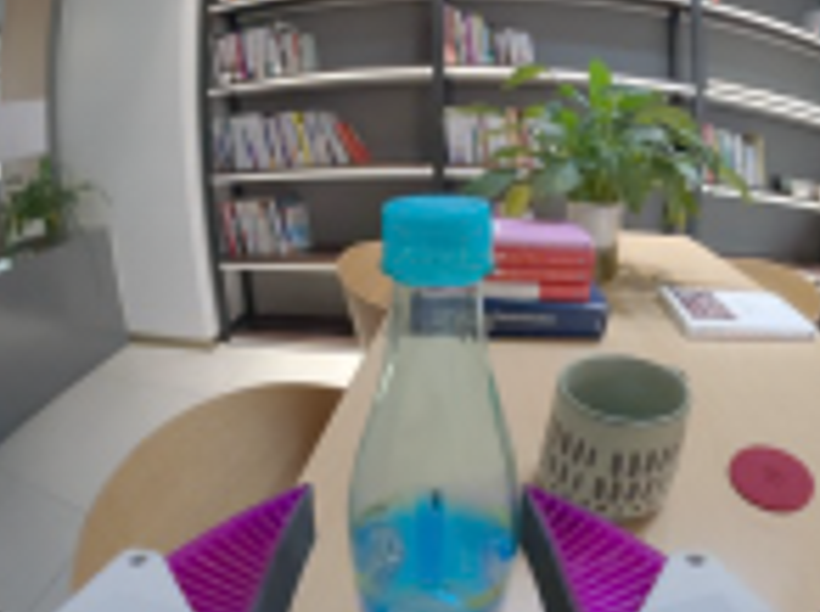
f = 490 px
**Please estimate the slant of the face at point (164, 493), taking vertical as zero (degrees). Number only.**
25

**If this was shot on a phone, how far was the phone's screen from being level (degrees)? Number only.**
69

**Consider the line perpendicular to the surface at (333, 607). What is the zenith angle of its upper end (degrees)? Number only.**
0

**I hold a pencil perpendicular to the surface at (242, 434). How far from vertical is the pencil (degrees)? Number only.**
71

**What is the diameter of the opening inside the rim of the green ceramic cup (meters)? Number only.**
0.089

